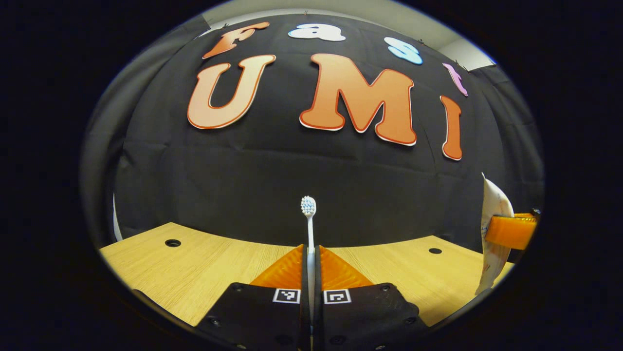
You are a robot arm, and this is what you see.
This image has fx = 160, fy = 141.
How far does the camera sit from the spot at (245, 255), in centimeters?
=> roughly 37.9 centimeters
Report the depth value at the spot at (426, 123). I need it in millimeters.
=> roughly 437 millimeters
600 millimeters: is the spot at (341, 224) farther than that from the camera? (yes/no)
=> no
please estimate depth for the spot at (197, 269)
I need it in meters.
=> roughly 0.244 meters
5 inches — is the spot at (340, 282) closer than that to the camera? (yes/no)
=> yes
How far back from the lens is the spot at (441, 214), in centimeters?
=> roughly 50.9 centimeters
